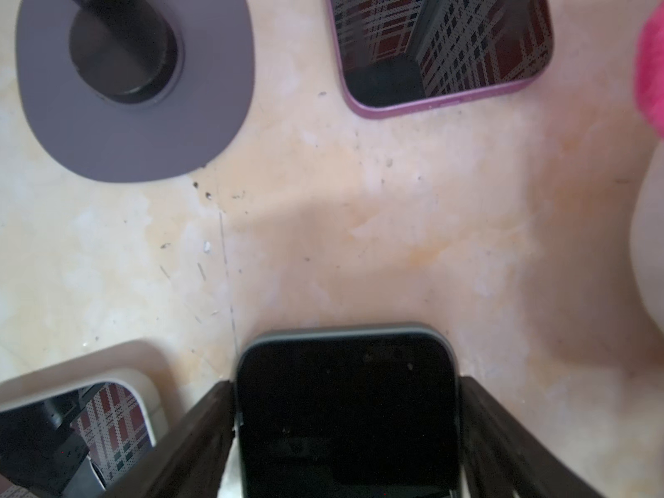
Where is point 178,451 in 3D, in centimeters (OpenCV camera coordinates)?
(-3.7, 4.5, 6.9)

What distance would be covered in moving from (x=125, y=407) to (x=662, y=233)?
0.16 metres

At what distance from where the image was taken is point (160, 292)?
102 mm

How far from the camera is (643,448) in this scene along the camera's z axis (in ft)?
0.32

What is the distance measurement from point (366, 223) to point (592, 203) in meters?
0.08

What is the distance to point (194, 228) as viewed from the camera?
102 mm

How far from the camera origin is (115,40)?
9.8 cm

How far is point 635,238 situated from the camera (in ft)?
0.25

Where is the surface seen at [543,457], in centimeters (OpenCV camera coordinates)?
(4.7, 4.3, 6.1)

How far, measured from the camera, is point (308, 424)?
93 mm

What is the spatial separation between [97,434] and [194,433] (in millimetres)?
50

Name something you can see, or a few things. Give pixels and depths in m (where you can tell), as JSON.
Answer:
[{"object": "purple-edged phone", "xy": [440, 47]}, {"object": "black phone", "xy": [347, 414], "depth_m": 0.092}]

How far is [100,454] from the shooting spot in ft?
0.32

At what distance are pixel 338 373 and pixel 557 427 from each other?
81mm

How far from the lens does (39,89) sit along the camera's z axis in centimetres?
10.3
